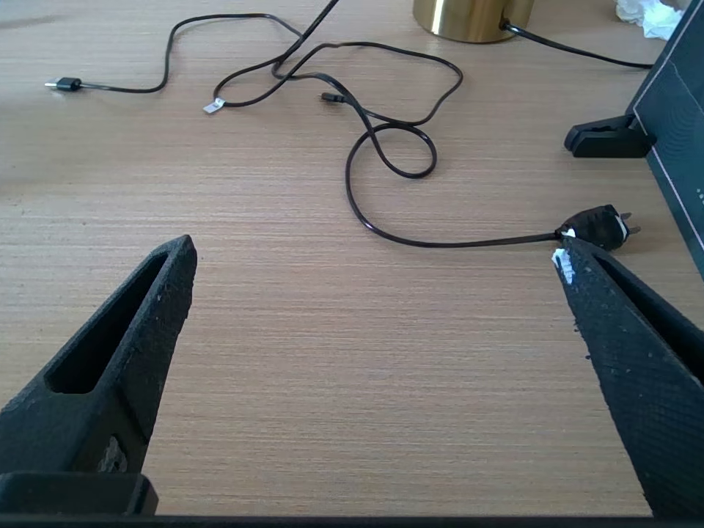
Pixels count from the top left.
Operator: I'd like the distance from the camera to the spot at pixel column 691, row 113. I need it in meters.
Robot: 0.349 meters
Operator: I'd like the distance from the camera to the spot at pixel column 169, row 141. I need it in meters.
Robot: 0.391 meters
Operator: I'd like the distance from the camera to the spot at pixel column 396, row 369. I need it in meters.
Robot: 0.287 meters
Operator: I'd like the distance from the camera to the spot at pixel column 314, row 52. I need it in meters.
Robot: 0.466 meters
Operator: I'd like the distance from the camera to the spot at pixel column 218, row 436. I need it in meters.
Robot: 0.261 meters
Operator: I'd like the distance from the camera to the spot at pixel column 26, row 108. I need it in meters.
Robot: 0.410 meters
